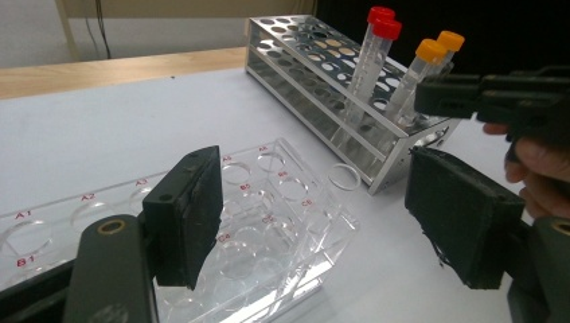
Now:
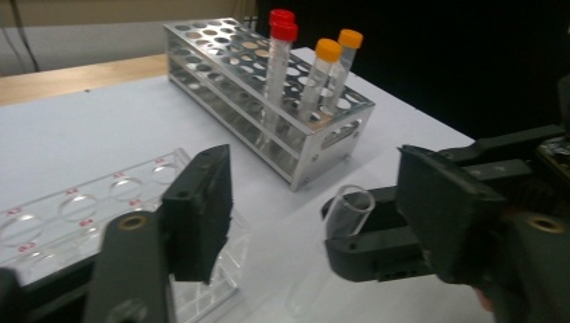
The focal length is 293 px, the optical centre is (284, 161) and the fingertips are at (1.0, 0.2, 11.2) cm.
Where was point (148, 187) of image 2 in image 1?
[255, 173]
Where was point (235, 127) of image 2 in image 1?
[313, 123]
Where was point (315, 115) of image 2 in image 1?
[407, 117]
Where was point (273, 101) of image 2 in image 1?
[363, 100]
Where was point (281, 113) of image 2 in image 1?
[372, 113]
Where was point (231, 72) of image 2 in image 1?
[318, 67]
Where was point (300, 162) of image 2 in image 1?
[386, 164]
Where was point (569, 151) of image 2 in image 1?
out of view
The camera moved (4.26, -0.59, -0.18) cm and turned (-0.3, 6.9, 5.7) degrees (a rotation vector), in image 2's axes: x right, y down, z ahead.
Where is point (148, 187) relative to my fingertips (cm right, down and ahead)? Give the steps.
In image 1: (255, 173)
Lens distortion: small
Without the rotation = (255, 173) rotated by (0.3, -6.9, -5.7) degrees = (220, 176)
Parallax in x = 220 - 148 = 72 px
Pixels from centre = 220 - 284 = -64 px
Depth = (focal length × move right - pixels from centre × move ahead) / parallax = (293 × 4.26 - (-64) × (-0.18)) / 72 = (1248.18 - 11.52) / 72 = 1236.66 / 72 = 17.2 cm
Right of the camera = (x - centre x) × depth / focal length = (148 - 284) × 17.2 / 293 = -8.0 cm
Down from the camera = (y - centre y) × depth / focal length = (187 - 161) × 17.2 / 293 = 1.5 cm
Offset = (right, down, depth) - fingertips = (-8.0, 1.5, 17.2) - (1.0, 0.2, 11.2) = (-9.0, 1.3, 6.0) cm
Between the fingers? no
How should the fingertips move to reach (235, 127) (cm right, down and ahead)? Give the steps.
In image 1: (313, 123)
Lens distortion: small
Without the rotation = (313, 123) rotated by (0.3, -6.9, -5.7) degrees = (274, 121)
Parallax in x = 274 - 235 = 39 px
Pixels from centre = 274 - 284 = -10 px
Depth = (focal length × move right - pixels from centre × move ahead) / parallax = (293 × 4.26 - (-10) × (-0.18)) / 39 = (1248.18 - 1.8) / 39 = 1246.38 / 39 = 32.0 cm
Right of the camera = (x - centre x) × depth / focal length = (235 - 284) × 32.0 / 293 = -5.4 cm
Down from the camera = (y - centre y) × depth / focal length = (127 - 161) × 32.0 / 293 = -3.7 cm
Offset = (right, down, depth) - fingertips = (-5.4, -3.7, 32.0) - (1.0, 0.2, 11.2) = (-6.4, -3.9, 20.8) cm
Between the fingers? no
